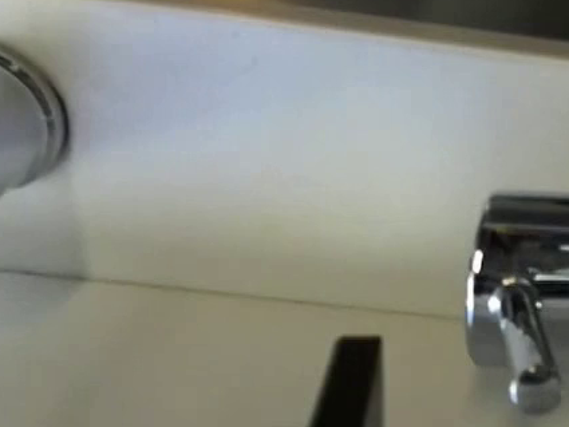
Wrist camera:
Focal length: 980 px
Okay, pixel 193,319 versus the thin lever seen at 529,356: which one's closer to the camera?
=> The thin lever seen at 529,356
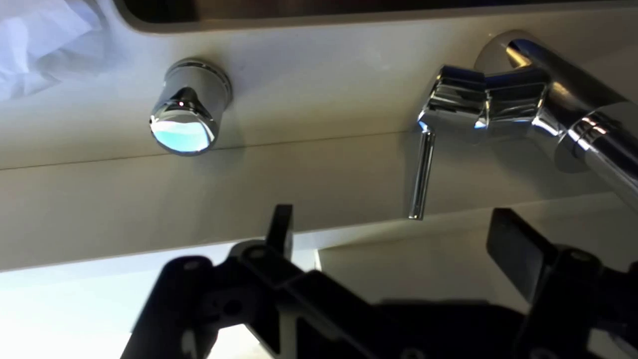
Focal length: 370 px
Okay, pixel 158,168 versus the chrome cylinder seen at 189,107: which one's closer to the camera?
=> The chrome cylinder seen at 189,107
